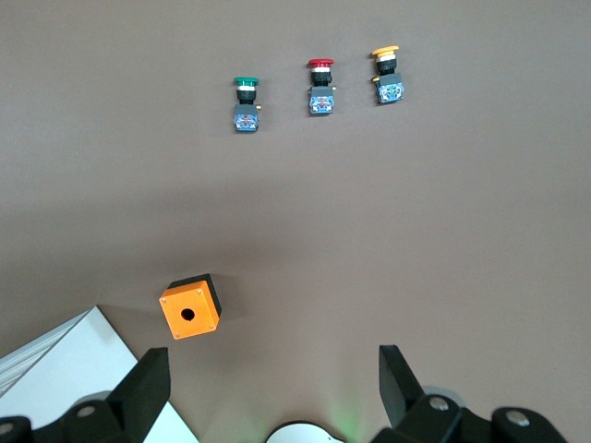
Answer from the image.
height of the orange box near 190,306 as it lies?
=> 6.5 centimeters.
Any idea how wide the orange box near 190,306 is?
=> 8.8 centimeters.
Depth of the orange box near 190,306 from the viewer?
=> 56.8 centimeters.
